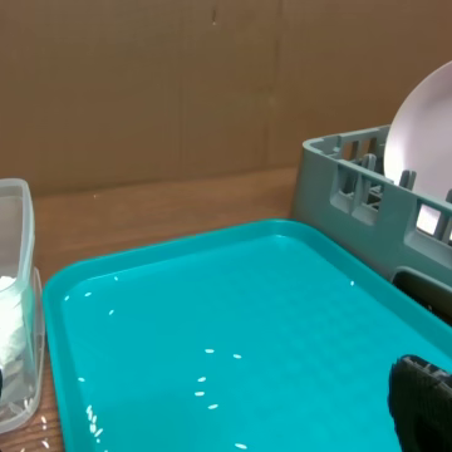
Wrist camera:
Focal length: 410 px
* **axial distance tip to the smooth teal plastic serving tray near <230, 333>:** 197mm
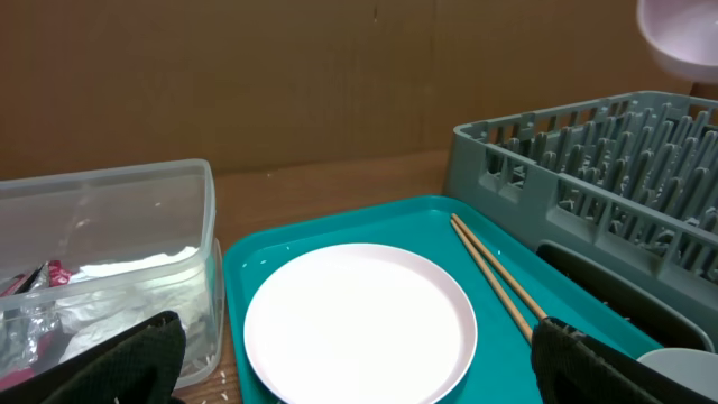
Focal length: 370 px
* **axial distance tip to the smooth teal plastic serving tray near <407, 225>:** 323mm
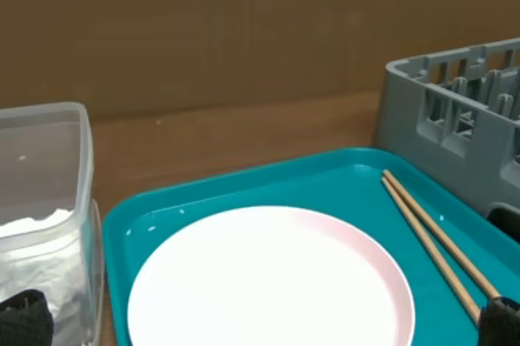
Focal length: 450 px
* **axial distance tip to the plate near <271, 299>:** 166mm
